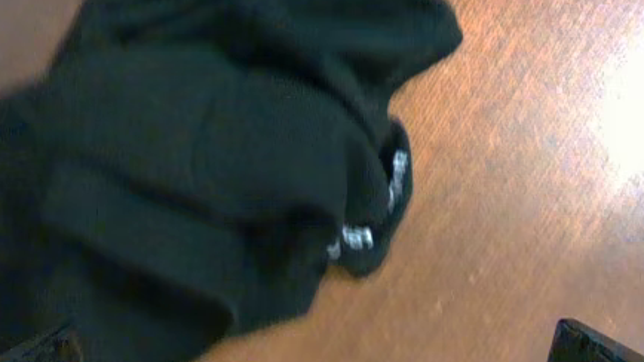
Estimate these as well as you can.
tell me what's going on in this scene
a dark piece of fabric lies bunched up on a brown wood-look surface, with a few small whitish marks near one edge. the tips of a gripper poke in at the bottom corners, and light is reflecting off the surface on the right. the picture is quite blurry.
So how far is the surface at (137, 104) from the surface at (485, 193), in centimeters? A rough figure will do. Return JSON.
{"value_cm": 18}
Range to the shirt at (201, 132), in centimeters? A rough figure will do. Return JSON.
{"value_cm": 23}
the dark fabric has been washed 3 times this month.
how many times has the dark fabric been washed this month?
it's been washed 3 times this month.
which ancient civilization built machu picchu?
the inca
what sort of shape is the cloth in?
an irregular, crumpled heap
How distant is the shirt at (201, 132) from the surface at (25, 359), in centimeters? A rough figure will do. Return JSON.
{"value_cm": 17}
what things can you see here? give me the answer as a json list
["dark crumpled fabric", "brown wooden surface", "gripper fingertips"]
